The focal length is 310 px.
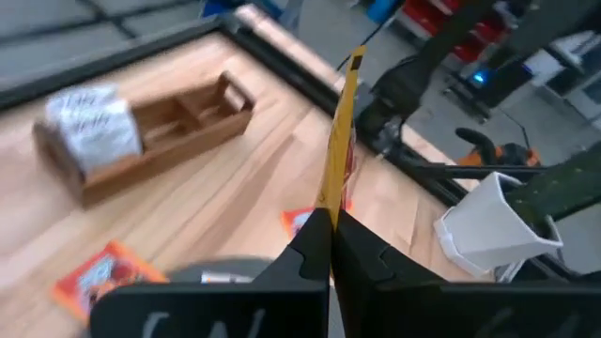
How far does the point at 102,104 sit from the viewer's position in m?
0.31

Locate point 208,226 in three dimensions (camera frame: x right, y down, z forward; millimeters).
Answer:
(-113, 66, 365)

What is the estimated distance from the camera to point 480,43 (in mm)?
3582

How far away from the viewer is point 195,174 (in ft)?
1.31

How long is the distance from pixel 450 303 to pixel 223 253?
0.35 meters

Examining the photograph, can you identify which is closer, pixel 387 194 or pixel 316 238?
pixel 316 238

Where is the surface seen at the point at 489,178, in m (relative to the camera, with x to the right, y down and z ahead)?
(0.316, 0.012, 0.511)

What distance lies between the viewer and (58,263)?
276mm

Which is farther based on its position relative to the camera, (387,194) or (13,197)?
(387,194)

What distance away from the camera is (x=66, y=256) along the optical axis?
28.2cm

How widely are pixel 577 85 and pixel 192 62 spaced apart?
19.057 feet

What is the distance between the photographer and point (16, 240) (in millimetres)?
272

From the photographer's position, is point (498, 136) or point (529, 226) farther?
point (498, 136)

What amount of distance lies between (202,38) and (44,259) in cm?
45.8

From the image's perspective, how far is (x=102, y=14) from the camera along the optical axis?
5.710 ft

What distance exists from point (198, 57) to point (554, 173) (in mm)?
599

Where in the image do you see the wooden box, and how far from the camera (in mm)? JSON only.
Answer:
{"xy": [161, 127], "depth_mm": 407}

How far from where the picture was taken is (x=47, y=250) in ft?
0.91
